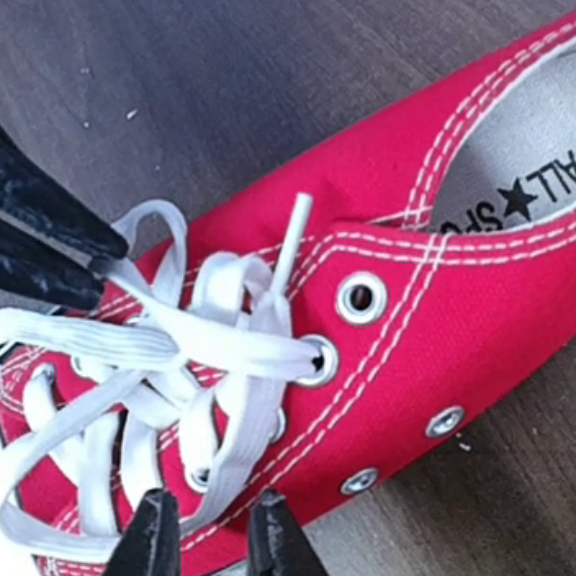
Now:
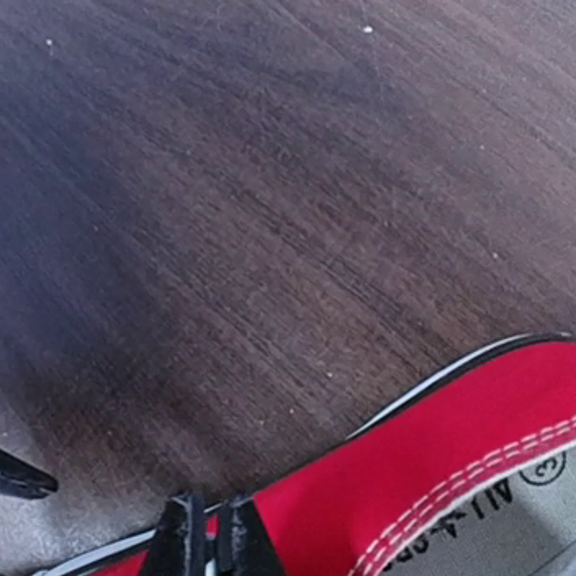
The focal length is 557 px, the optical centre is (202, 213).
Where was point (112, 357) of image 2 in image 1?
[294, 95]
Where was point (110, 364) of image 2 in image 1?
[291, 101]
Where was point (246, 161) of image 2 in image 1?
out of view
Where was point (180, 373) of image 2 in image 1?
[365, 113]
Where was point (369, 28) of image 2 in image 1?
out of view
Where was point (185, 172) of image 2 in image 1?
out of view
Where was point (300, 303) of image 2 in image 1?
hidden
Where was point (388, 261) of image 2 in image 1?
hidden
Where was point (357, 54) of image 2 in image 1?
out of view
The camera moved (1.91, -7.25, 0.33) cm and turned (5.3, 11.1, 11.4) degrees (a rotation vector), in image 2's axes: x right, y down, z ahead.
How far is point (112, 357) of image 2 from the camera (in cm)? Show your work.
Match in image 1: (294, 95)
Lens distortion: small
Corrected for the turn = (294, 95) rotated by (-5.3, -11.1, -11.4) degrees = (166, 144)
Shift in y = 144 - 357 = -213 px
Pixels from centre = 144 - 213 = -69 px
Depth = (focal length * move down - pixels from centre * move ahead) / shift = (557 * (-7.25) - (-69) * 0.33) / (-213) = (-4038.25 - (-22.77)) / (-213) = -4015.48 / (-213) = 18.9 cm
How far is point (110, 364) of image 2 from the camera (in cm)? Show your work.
Match in image 1: (291, 101)
Lens distortion: small
Corrected for the turn = (291, 101) rotated by (-5.3, -11.1, -11.4) degrees = (164, 150)
Shift in y = 150 - 364 = -214 px
Pixels from centre = 150 - 213 = -63 px
Depth = (focal length * move down - pixels from centre * move ahead) / shift = (557 * (-7.25) - (-63) * 0.33) / (-214) = (-4038.25 - (-20.79)) / (-214) = -4017.46 / (-214) = 18.8 cm
